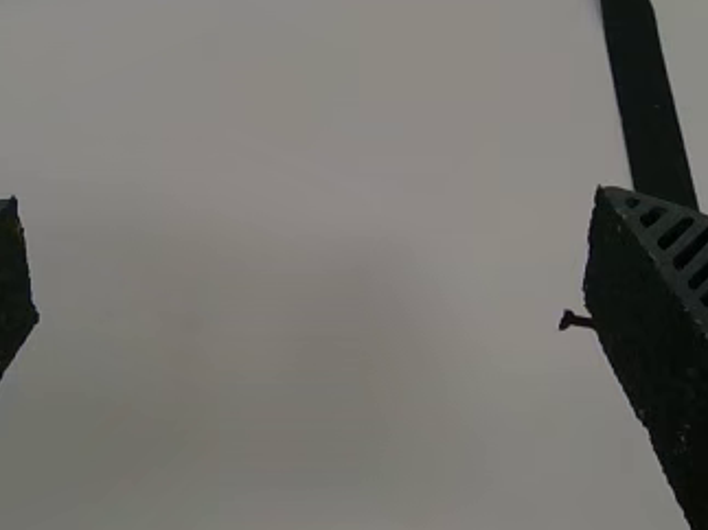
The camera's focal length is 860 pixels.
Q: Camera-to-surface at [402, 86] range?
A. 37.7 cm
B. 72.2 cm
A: A
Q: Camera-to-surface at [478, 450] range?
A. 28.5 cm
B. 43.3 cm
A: A
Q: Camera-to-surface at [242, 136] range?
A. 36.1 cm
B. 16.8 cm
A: A
